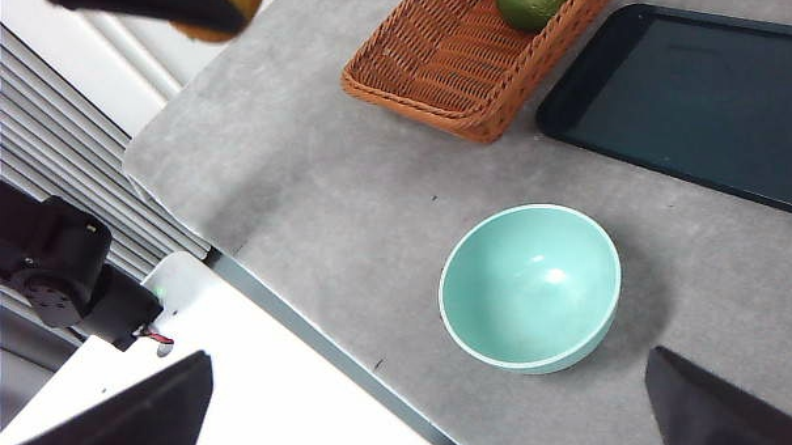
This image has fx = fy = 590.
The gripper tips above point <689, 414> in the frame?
yes

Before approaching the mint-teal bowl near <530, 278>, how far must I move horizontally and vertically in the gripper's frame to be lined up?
right by 7.5 centimetres / down by 12.4 centimetres

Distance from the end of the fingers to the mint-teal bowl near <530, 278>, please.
~32.5 centimetres

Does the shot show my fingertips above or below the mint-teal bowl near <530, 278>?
below

